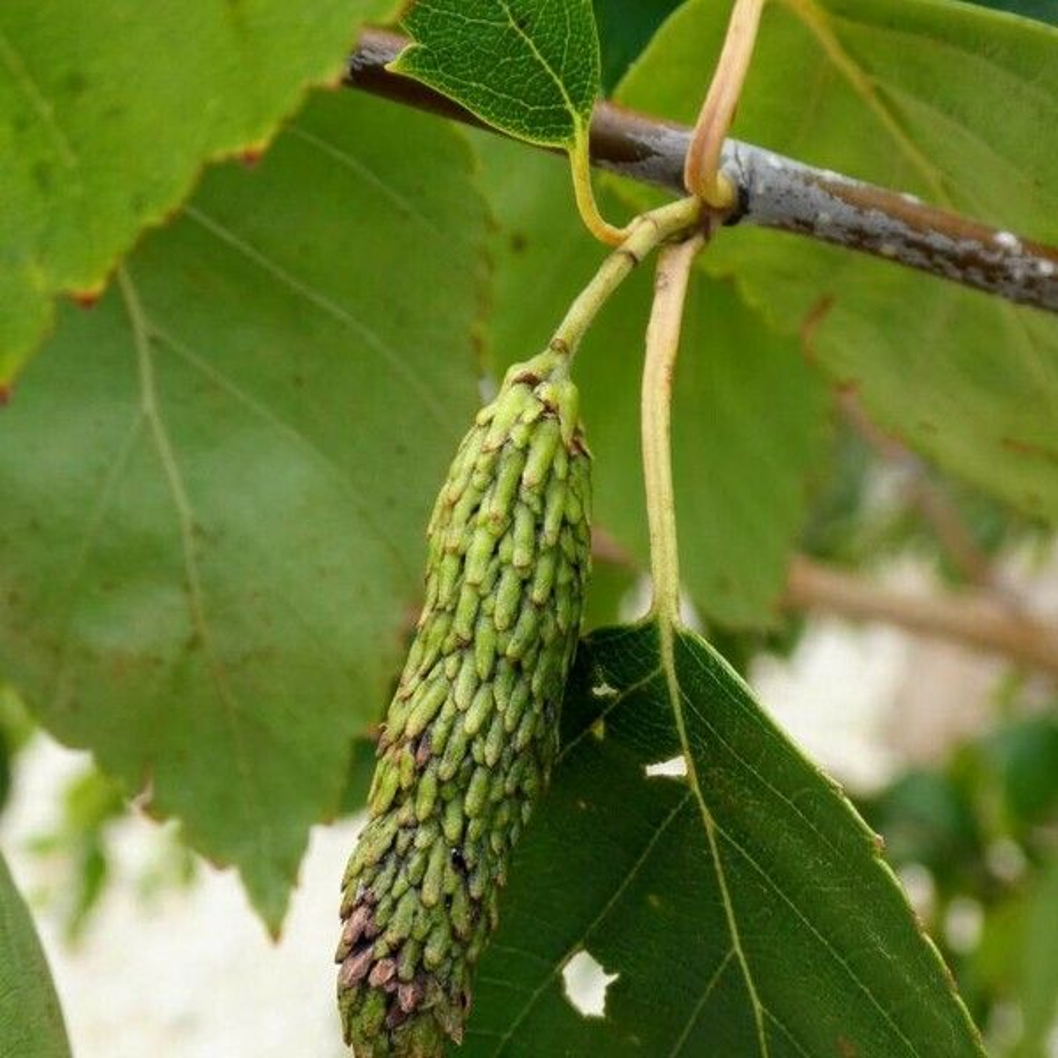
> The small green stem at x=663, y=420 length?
That's around 0.017 m.
